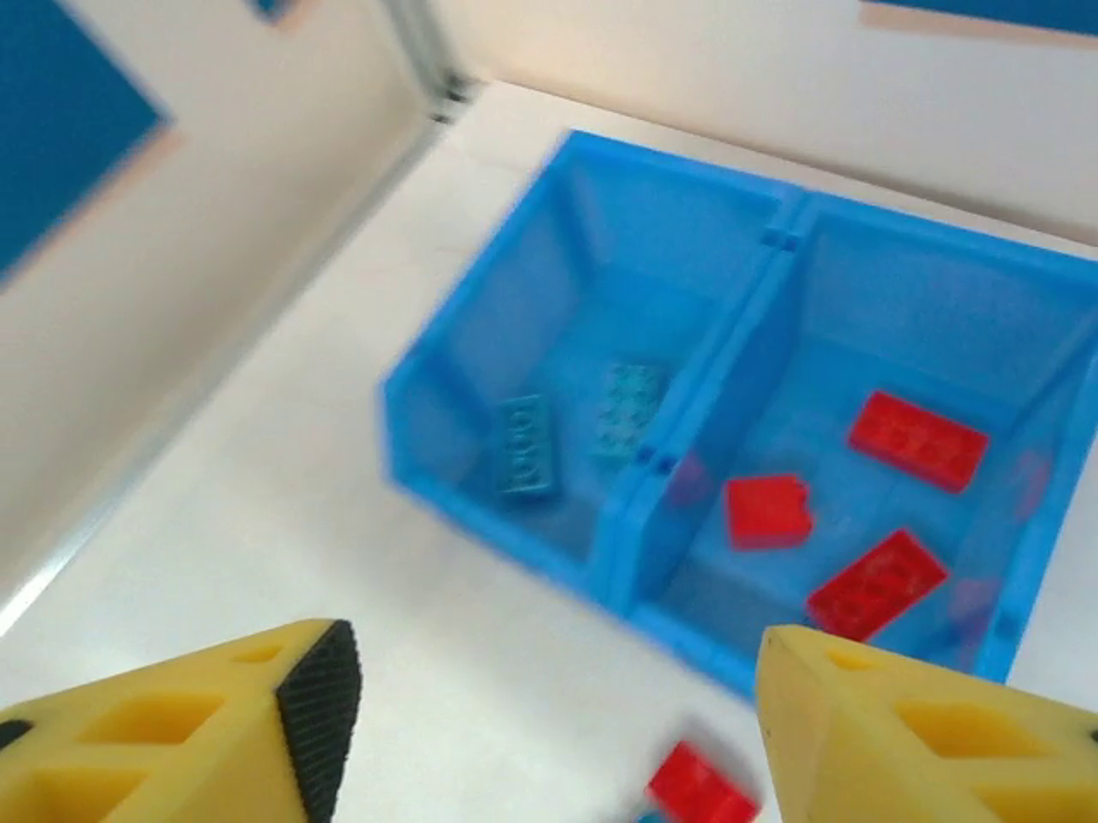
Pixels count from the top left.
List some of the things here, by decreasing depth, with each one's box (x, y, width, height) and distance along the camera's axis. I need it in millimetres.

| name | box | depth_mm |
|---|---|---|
| blue plastic bin | [384, 134, 419, 466] | 481 |
| teal toy brick | [498, 394, 60, 103] | 425 |
| teal toy brick | [592, 362, 75, 101] | 424 |
| red toy brick | [849, 391, 139, 101] | 364 |
| red toy brick | [726, 475, 87, 74] | 360 |
| blue plastic bin | [611, 195, 487, 499] | 349 |
| red toy brick | [808, 530, 139, 111] | 341 |

